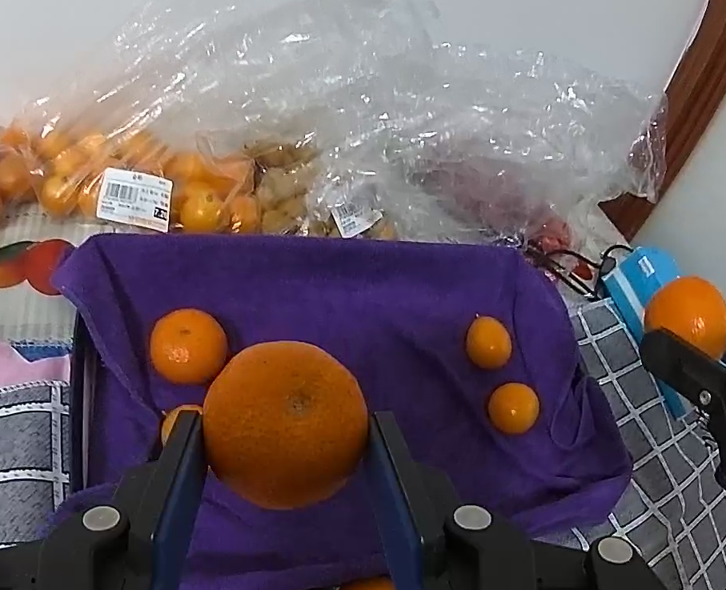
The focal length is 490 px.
Operator: For this image, determine the depth of the surface at [312, 374]. Reply in plain English.
Robot: Its depth is about 11.0 cm.
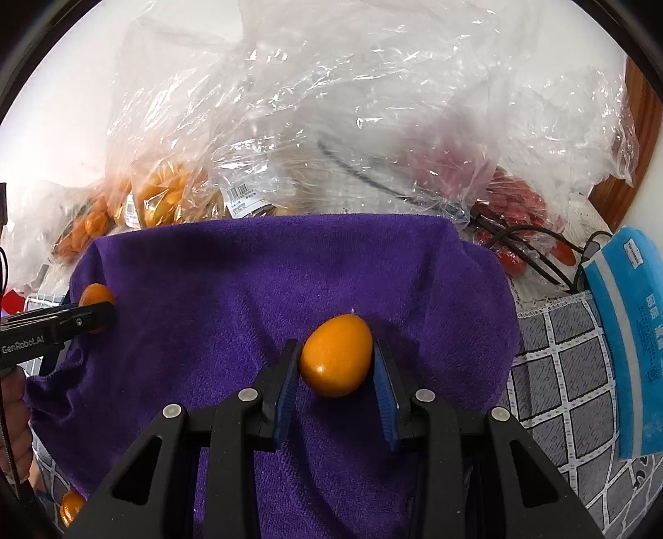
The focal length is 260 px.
Operator: For this image, determine the depth of the surface at [337, 467]. Reply in plain English.
Robot: Its depth is about 9.6 cm.
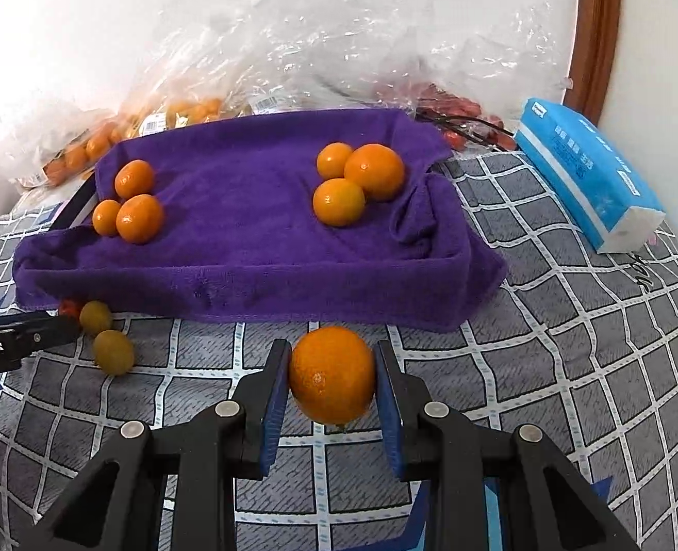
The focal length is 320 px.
Operator: For this image, determine the depth of the surface at [114, 266]. Reply in plain English.
Robot: Its depth is about 20.0 cm.
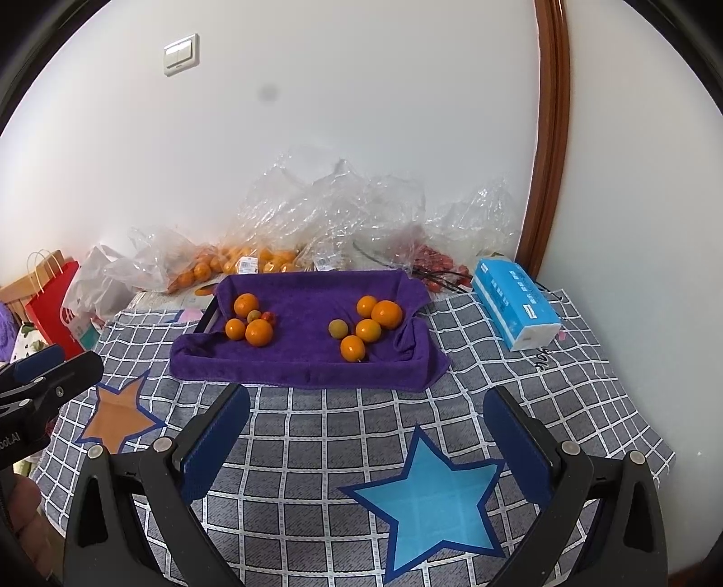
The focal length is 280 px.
Operator: For this image, determine the depth of the surface at [283, 171]. Reply in plain English.
Robot: Its depth is about 41.6 cm.
